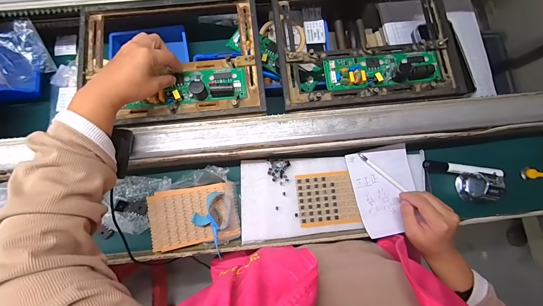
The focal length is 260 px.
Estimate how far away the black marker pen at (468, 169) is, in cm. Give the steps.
Opposite edges: (422, 166), (502, 170)
True size parallel to the image plane ~ 13.3 cm
Size in the image = sqrt((502 - 422)**2 + (170 - 166)**2) = 80 px
Depth = focal length * true size / size in the image = 260 * 13.3 / 80 = 43.2 cm
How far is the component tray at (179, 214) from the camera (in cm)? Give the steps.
Opposite edges: (149, 222), (237, 209)
True size parallel to the image plane ~ 14.1 cm
Size in the image = sqrt((237 - 149)**2 + (222 - 209)**2) = 89 px
Depth = focal length * true size / size in the image = 260 * 14.1 / 89 = 41.2 cm
